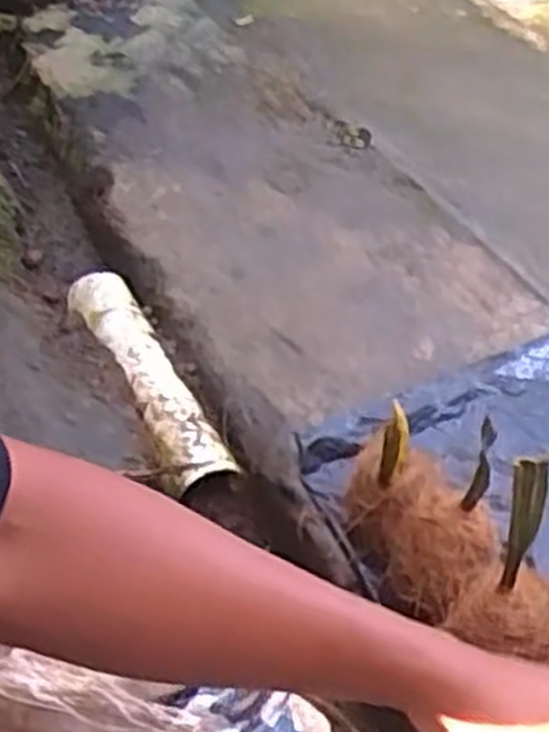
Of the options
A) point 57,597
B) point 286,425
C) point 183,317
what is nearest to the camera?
point 57,597

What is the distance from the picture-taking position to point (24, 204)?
1.577m

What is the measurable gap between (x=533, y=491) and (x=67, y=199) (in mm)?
1019

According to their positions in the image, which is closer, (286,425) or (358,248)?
(286,425)

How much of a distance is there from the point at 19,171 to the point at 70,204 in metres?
0.131

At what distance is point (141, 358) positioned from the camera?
121.6 cm

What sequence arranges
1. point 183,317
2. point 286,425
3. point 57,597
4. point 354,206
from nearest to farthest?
1. point 57,597
2. point 286,425
3. point 183,317
4. point 354,206

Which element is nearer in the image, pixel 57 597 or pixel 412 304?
pixel 57 597

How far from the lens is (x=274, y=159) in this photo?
1574 millimetres

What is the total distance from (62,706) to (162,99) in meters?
1.165

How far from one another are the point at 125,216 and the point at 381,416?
545mm

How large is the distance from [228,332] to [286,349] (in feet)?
0.269

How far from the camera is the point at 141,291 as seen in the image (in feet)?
4.347

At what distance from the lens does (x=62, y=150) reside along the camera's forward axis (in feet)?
5.349

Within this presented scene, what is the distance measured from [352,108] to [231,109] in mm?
215

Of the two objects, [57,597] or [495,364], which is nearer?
[57,597]

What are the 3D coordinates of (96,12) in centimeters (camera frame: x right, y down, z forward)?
(-34.7, -69.1, 192.4)

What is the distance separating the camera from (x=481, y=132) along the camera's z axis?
161.3cm

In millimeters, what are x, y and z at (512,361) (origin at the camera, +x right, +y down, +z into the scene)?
(276, -6, 1174)

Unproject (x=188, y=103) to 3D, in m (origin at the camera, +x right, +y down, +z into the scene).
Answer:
(-0.144, -0.441, 1.663)

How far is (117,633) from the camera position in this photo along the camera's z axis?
0.459 m

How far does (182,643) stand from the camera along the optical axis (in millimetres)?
465

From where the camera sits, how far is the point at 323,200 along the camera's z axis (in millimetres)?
1464
